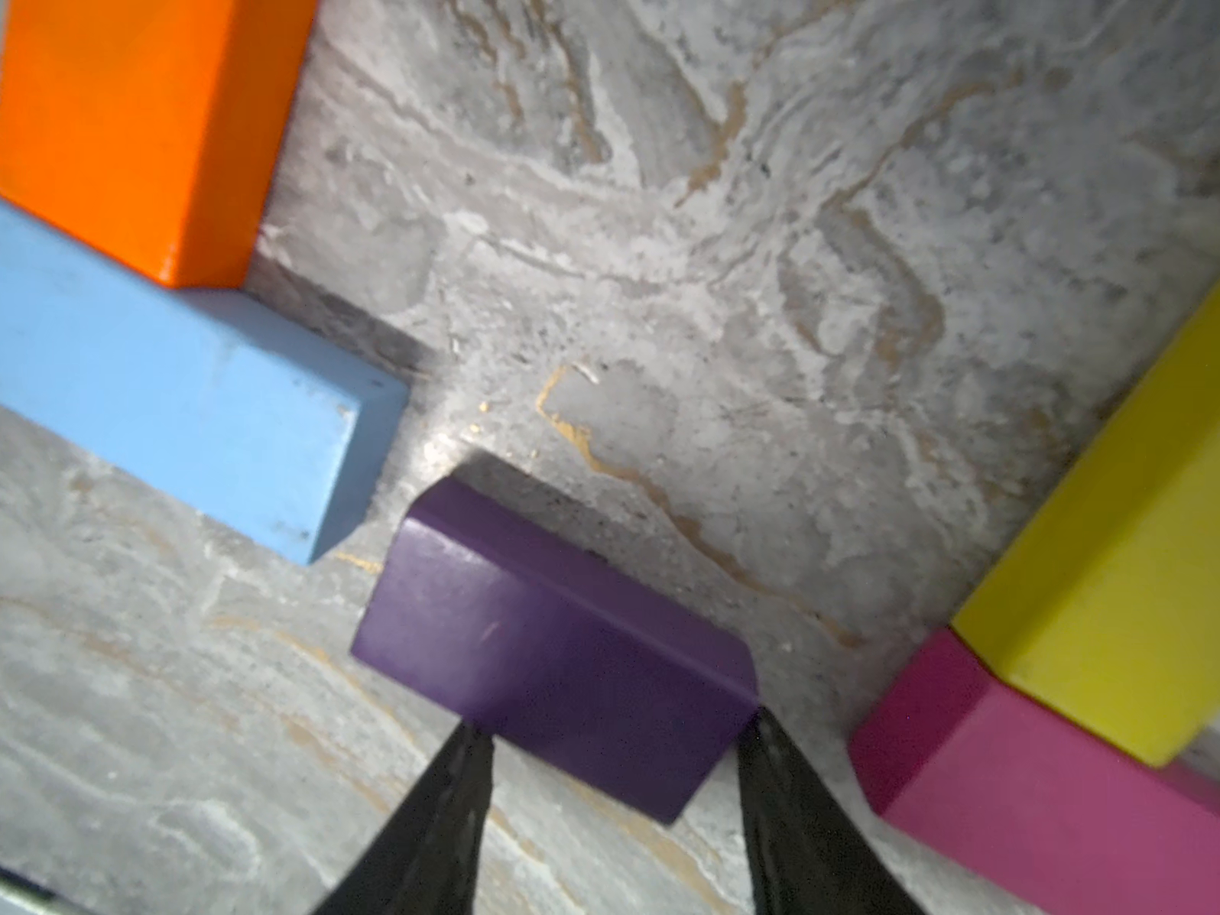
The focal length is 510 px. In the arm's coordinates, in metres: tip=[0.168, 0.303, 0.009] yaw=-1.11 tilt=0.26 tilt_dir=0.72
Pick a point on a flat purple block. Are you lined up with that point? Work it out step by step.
Flat purple block: pixel (550, 657)
Where the gripper would land: (625, 741)
Offset right in the picture ≈ -0.011 m
Offset up in the picture ≈ 0.022 m
Picture right, in the arm's axes = (cos(yaw), sin(yaw)) = (cos(-1.11), sin(-1.11)) = (0.445, -0.896)
Picture up, in the arm's axes = (-sin(yaw), cos(yaw)) = (0.896, 0.445)
Move = offset right · picture right + offset up · picture up = -0.011 · (0.445, -0.896) + 0.022 · (0.896, 0.445) = (0.015, 0.020) m
Goal = tip + move = (0.168, 0.303) + (0.015, 0.020) = (0.183, 0.323) m
Distance to move = √(0.015² + 0.020²) = 0.025 m
Lined up (within 0.02 m)? 0.025 ≥ 0.02, so no
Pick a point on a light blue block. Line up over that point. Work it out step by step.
Light blue block: pixel (162, 380)
Where the gripper would land: (625, 741)
Offset right in the picture ≈ -0.067 m
Offset up in the picture ≈ 0.062 m
Picture right, in the arm's axes = (cos(yaw), sin(yaw)) = (cos(-1.11), sin(-1.11)) = (0.445, -0.896)
Picture up, in the arm's axes = (-sin(yaw), cos(yaw)) = (0.896, 0.445)
Move = offset right · picture right + offset up · picture up = -0.067 · (0.445, -0.896) + 0.062 · (0.896, 0.445) = (0.026, 0.088) m
Goal = tip + move = (0.168, 0.303) + (0.026, 0.088) = (0.194, 0.391) m
Distance to move = √(0.026² + 0.088²) = 0.092 m
Already lined up (within 0.02 m)? 0.092 ≥ 0.02, so no
